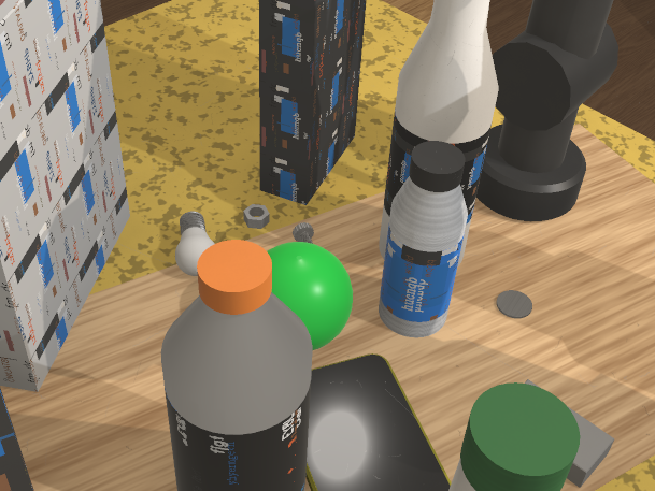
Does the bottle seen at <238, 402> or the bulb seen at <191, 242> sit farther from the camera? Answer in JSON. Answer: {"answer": "bulb"}
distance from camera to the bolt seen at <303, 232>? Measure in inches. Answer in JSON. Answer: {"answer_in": 24.2}
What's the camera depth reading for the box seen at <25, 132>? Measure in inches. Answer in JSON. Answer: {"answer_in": 17.7}
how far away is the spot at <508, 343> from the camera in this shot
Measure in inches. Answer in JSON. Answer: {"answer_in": 22.2}
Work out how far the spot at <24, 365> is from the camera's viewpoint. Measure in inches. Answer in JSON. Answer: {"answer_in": 19.9}
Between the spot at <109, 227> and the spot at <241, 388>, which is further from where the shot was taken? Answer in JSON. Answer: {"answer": "spot at <109, 227>"}
